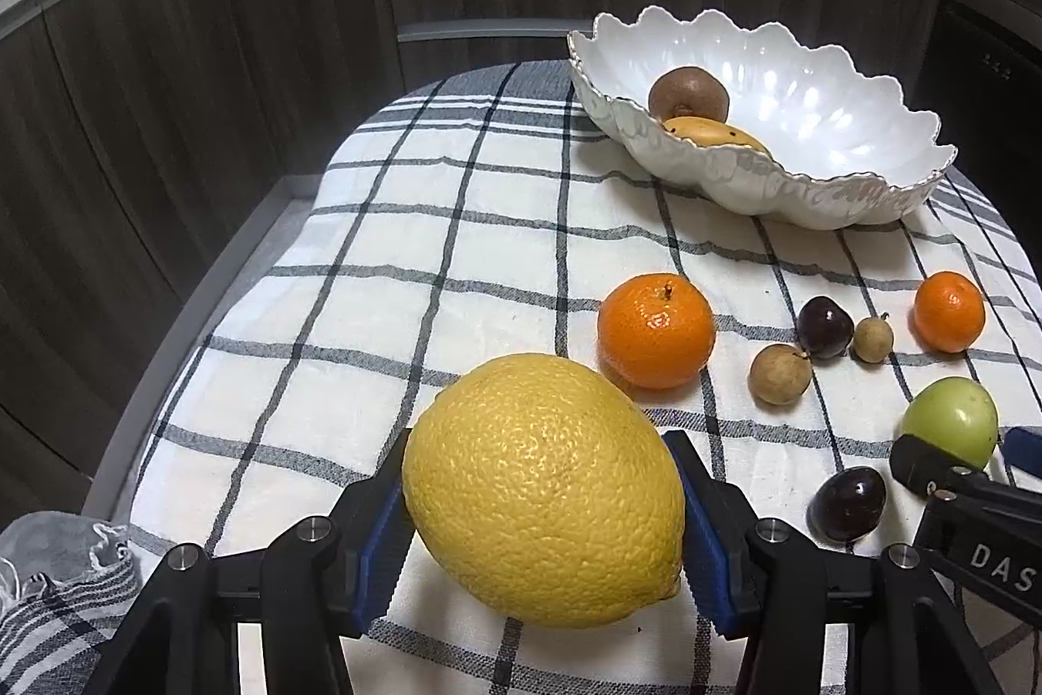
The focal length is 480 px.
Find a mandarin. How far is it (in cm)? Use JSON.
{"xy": [656, 330], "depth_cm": 16.9}
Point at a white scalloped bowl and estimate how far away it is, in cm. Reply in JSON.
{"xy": [841, 118], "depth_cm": 32.3}
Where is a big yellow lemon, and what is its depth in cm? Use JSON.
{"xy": [544, 492], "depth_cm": 7.6}
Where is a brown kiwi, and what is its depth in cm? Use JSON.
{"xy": [689, 93], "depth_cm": 27.4}
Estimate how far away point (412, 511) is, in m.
0.09
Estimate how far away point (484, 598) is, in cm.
7.9
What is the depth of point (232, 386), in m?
0.19
